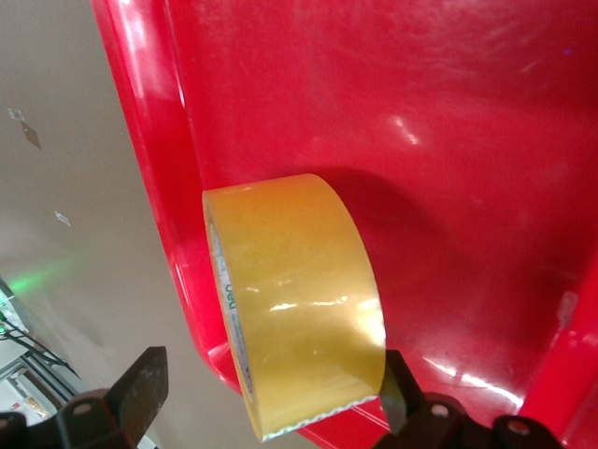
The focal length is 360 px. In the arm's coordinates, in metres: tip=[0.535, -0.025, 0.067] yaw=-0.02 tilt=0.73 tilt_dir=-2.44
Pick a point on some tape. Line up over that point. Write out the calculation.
Tape: at (302, 311)
Going straight down, the gripper lands at: (277, 357)
Gap right in the picture ~ 0.019 m
Gap up in the picture ~ 0.049 m
Picture right, in the arm's axes = (cos(yaw), sin(yaw)) = (cos(-0.02), sin(-0.02)) = (1.000, -0.020)
Picture up, in the arm's axes = (-sin(yaw), cos(yaw)) = (0.020, 1.000)
Move = gap right * picture right + gap up * picture up = 0.019 * (1.000, -0.020) + 0.049 * (0.020, 1.000) = (0.020, 0.049) m
Goal = tip + move = (0.535, -0.025) + (0.020, 0.049) = (0.555, 0.024) m
Length of the move = sqrt(0.020**2 + 0.049**2) = 0.053 m
Lined up before the move (within 0.02 m)? 0.053 >= 0.02, so no
